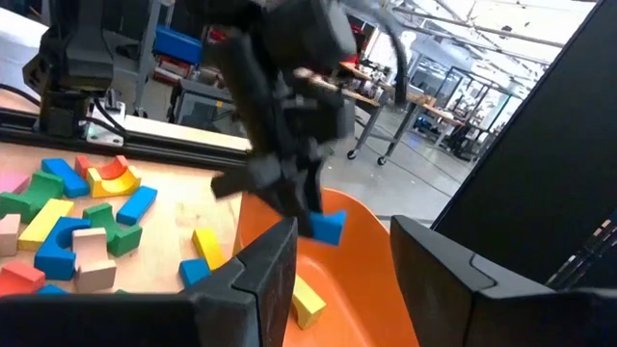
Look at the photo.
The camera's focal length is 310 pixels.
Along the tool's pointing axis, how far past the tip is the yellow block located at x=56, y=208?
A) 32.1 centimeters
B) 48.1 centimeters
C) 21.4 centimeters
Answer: C
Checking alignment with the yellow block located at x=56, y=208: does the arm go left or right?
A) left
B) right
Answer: A
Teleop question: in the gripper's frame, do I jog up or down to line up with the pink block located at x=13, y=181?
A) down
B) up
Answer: A
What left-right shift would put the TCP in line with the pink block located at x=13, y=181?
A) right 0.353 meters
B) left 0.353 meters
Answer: B
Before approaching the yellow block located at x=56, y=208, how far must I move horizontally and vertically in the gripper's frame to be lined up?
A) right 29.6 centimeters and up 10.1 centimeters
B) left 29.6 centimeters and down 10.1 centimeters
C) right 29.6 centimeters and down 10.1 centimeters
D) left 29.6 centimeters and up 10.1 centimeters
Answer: B
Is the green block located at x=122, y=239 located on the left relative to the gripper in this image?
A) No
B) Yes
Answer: B
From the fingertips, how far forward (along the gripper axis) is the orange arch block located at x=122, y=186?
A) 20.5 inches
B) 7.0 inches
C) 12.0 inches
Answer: C
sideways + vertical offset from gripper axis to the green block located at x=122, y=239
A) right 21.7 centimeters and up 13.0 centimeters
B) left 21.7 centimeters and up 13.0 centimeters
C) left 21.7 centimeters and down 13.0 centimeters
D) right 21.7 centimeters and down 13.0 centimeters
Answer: C
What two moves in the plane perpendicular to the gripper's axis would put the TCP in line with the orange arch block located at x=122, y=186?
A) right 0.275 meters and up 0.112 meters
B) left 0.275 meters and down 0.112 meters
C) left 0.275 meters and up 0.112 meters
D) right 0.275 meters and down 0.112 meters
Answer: B
